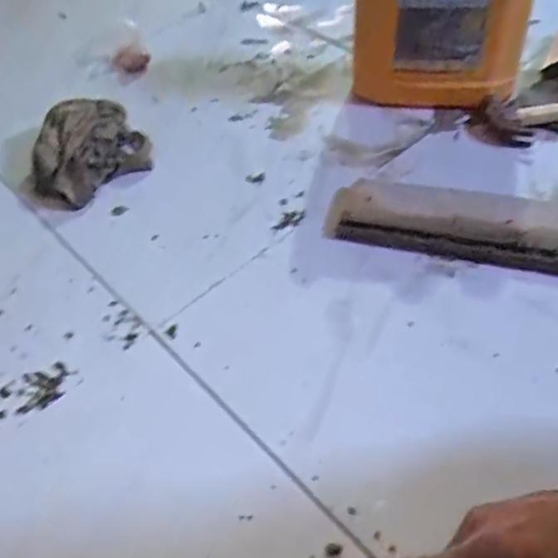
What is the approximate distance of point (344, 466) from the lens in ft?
1.564

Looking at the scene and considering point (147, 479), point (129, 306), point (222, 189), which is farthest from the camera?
point (222, 189)

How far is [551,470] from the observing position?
0.474 metres

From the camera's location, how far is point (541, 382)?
509mm

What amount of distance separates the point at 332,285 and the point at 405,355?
11.6 cm

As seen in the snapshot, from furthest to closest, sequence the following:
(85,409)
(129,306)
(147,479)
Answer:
(129,306), (85,409), (147,479)

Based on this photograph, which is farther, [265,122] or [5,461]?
[265,122]

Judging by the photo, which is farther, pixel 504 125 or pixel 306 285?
pixel 504 125

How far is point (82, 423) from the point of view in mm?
515

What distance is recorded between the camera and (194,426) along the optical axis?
0.502 meters

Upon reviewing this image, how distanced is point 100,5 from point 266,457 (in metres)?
0.973

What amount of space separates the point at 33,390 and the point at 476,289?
0.469 m

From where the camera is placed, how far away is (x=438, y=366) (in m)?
0.529

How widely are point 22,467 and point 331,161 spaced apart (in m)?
0.508

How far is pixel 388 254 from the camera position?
0.624m

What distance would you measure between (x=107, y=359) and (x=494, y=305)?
0.402 meters

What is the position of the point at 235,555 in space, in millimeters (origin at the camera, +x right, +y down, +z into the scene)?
(-34, 217, 427)

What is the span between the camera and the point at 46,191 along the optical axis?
0.730 meters

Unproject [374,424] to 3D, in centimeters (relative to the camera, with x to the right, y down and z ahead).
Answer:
(8.8, 13.3, 49.7)

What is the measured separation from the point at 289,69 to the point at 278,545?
0.798 metres

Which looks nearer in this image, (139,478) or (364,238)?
(139,478)

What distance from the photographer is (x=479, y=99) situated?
0.827m

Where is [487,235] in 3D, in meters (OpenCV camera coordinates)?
(0.235, -0.049, 0.613)
